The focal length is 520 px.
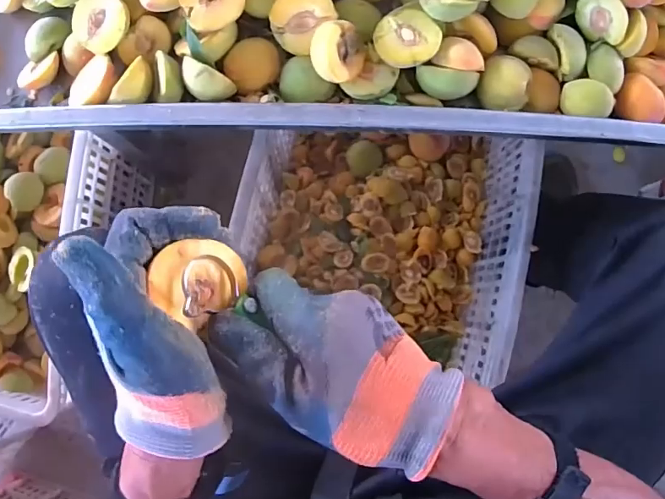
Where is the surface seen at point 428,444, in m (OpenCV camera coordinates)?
(0.050, 0.102, 0.255)

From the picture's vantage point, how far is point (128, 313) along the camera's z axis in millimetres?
218

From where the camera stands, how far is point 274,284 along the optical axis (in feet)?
0.909

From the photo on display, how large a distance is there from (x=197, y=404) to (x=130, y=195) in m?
0.645

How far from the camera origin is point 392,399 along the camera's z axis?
0.256 metres

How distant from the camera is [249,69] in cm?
48.2

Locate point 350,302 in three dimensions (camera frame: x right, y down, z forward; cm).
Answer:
(1.0, 2.8, 27.5)

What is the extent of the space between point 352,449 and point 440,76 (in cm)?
34.6

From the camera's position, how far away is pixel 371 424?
0.827ft

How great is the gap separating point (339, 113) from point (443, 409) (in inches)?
11.26

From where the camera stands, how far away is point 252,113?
455 millimetres

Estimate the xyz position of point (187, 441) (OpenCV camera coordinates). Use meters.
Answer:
(-0.071, 0.098, 0.242)

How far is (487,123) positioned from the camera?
452 mm

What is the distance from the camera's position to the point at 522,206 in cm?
61.8

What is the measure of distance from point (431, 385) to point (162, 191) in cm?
74.1

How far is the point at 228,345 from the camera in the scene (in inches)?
10.48

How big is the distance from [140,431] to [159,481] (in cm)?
3.1
